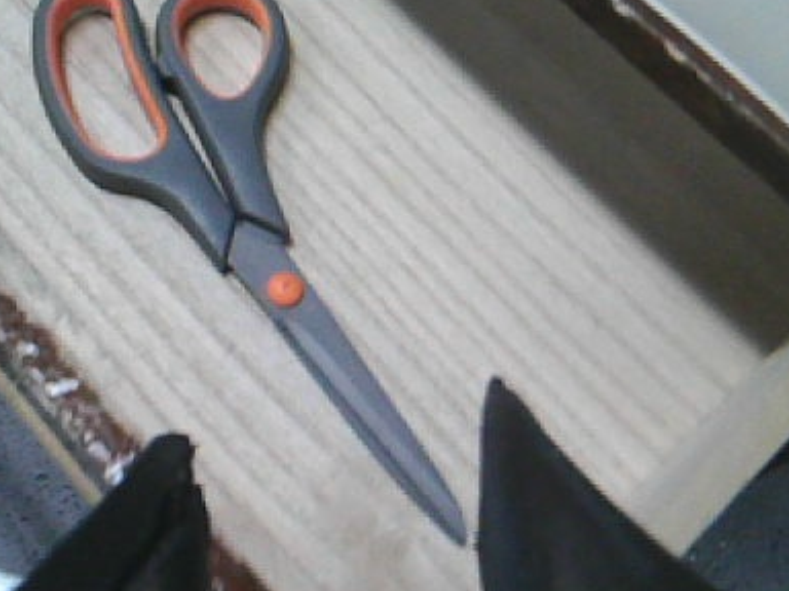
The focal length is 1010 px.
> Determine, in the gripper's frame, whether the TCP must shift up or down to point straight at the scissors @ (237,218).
down
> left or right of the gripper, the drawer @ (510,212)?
right
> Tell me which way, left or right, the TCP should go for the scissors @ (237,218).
left
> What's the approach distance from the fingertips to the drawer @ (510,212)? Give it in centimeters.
roughly 18.8 centimeters
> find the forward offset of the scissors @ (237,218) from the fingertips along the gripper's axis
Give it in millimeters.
roughly 168 millimeters
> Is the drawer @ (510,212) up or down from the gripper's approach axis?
down
